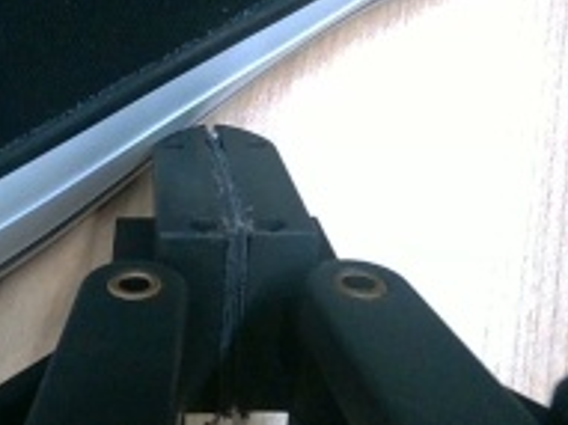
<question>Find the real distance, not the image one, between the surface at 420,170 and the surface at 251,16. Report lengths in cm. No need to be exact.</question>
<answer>5</answer>
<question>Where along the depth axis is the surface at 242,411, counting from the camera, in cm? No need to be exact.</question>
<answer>8</answer>
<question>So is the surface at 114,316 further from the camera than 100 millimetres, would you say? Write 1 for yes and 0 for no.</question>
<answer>0</answer>
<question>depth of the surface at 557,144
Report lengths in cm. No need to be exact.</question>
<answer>13</answer>
